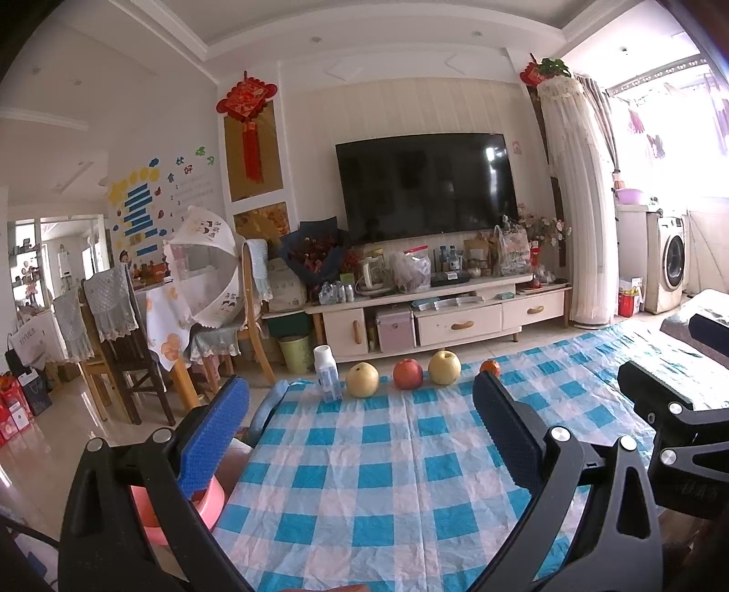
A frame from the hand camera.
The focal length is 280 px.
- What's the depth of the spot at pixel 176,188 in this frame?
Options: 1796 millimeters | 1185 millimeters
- 1796 millimeters
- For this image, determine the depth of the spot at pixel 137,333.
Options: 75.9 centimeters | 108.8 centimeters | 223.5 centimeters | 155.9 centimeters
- 108.8 centimeters
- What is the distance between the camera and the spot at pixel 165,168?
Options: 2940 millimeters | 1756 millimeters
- 1756 millimeters
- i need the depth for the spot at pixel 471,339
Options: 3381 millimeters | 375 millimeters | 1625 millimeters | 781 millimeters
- 1625 millimeters
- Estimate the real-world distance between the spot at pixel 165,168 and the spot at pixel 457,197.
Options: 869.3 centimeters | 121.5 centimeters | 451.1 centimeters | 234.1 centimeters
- 234.1 centimeters
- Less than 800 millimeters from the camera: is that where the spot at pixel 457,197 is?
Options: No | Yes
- No
